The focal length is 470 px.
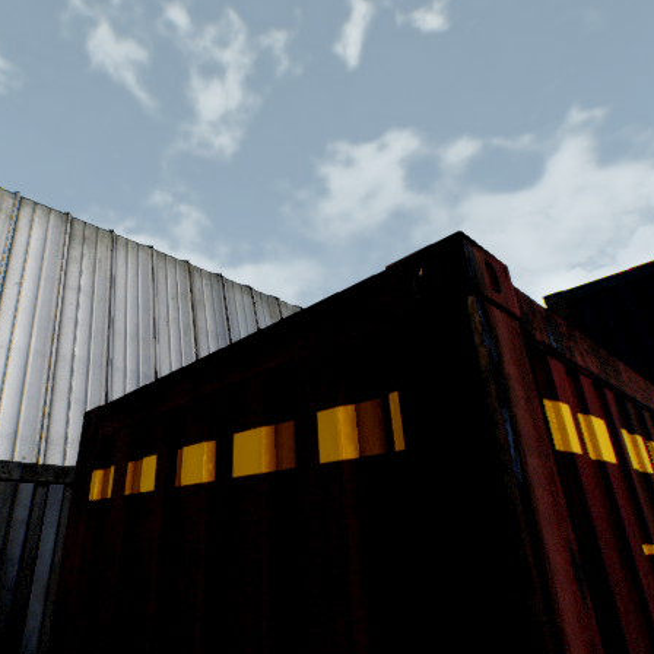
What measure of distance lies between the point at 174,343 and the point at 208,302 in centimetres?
261

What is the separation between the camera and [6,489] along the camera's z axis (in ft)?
14.1

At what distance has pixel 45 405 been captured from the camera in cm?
1007

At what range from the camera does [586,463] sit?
5.31 ft

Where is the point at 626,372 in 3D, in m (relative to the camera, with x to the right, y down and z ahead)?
(1.47, 0.22, 2.51)

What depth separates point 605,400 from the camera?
2079mm

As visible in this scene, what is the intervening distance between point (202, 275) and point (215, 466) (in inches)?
619

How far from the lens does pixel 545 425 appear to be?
1.30 m

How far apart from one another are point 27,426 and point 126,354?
134 inches

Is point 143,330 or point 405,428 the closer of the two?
point 405,428

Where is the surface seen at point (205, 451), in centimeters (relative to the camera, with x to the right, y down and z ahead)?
(-51, 51, 187)

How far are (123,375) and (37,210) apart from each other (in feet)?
18.5

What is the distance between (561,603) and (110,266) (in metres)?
14.8

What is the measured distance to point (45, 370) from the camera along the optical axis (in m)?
10.6

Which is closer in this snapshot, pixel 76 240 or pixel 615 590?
pixel 615 590

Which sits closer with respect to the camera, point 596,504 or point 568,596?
point 568,596

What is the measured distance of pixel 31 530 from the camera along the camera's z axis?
443cm

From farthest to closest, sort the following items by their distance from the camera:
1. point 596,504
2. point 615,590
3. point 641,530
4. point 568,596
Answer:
point 641,530, point 596,504, point 615,590, point 568,596

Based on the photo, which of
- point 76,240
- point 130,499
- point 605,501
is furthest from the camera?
point 76,240

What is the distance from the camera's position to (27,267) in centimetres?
1158

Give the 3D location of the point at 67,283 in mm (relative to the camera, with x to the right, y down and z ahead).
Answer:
(-7262, -1211, 12283)

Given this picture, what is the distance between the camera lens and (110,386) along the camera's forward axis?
37.8 feet

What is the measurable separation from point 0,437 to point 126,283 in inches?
237
